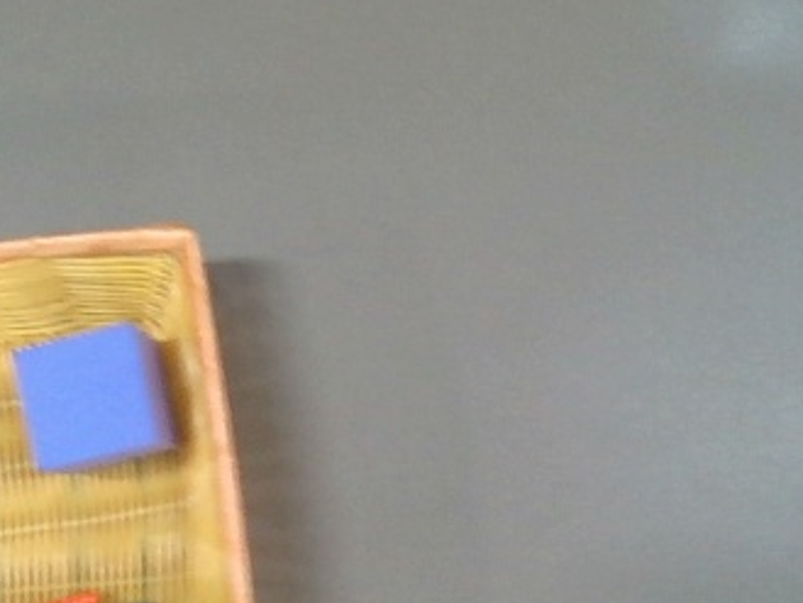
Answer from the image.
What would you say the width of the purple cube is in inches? Something like 2.7 in.
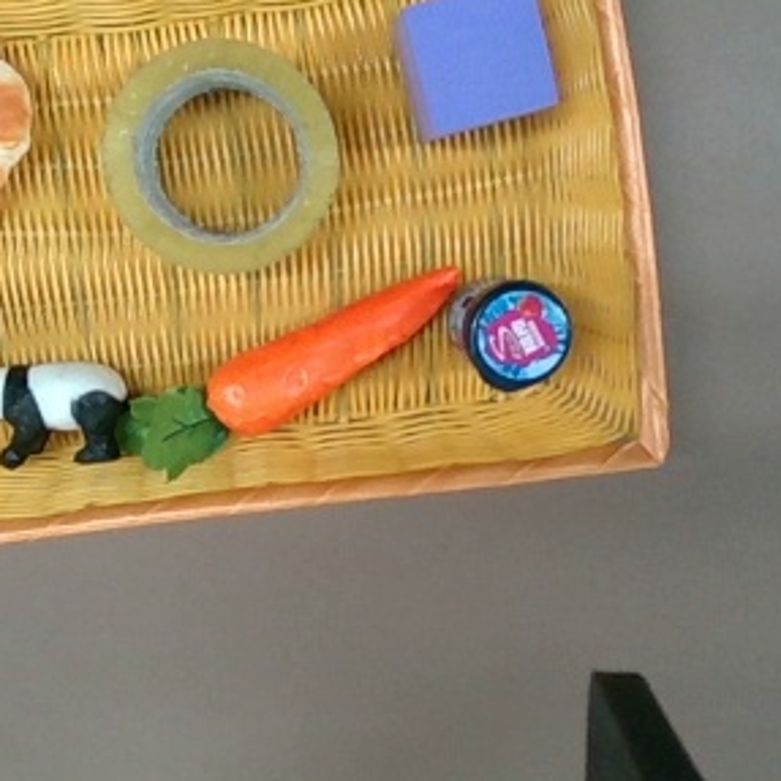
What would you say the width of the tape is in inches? Something like 4.3 in.
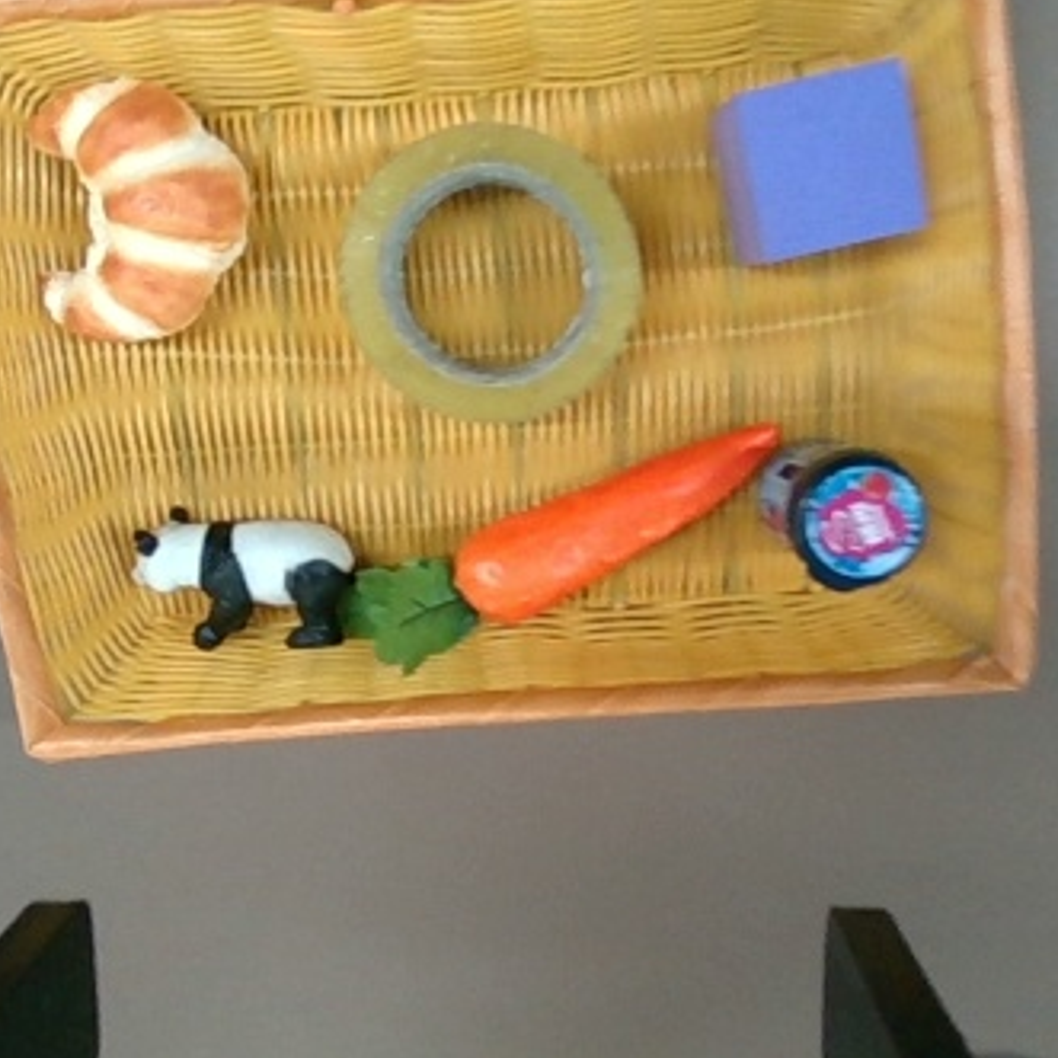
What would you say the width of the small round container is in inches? Something like 1.8 in.
